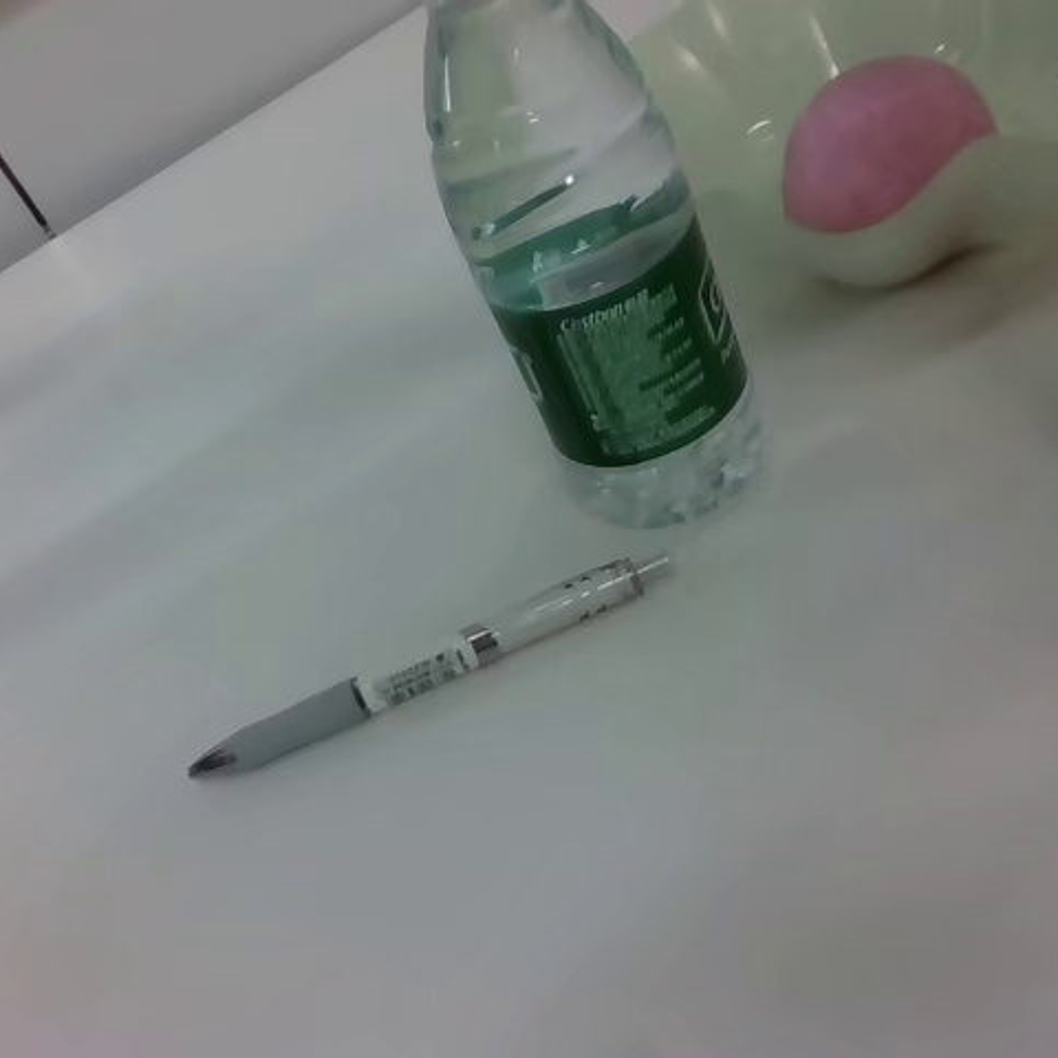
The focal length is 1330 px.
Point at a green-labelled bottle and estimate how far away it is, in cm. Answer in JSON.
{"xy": [600, 287], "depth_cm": 33.0}
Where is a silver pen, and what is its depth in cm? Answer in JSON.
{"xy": [435, 662], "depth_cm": 37.0}
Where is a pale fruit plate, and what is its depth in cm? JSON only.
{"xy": [721, 56], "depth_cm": 51.9}
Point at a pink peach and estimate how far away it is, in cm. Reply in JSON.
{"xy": [887, 131], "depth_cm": 39.5}
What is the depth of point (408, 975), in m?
0.31
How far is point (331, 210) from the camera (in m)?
0.66
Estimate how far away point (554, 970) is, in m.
0.29
